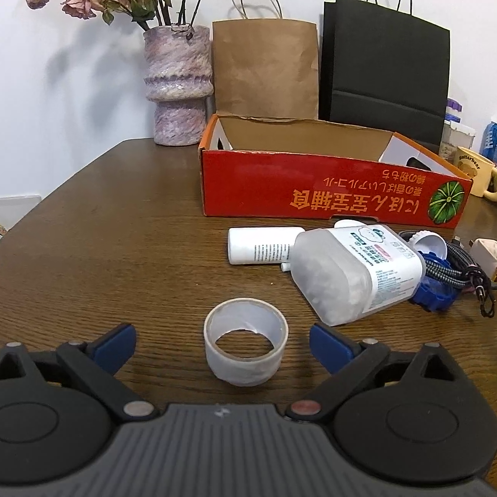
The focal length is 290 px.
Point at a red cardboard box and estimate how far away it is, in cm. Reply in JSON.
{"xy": [262, 168], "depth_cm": 25.1}
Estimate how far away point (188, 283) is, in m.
0.210
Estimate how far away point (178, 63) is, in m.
0.411
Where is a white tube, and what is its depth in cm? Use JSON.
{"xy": [257, 316], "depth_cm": 16.4}
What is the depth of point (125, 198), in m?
0.331
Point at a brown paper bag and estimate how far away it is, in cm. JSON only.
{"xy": [266, 61], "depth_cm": 44.4}
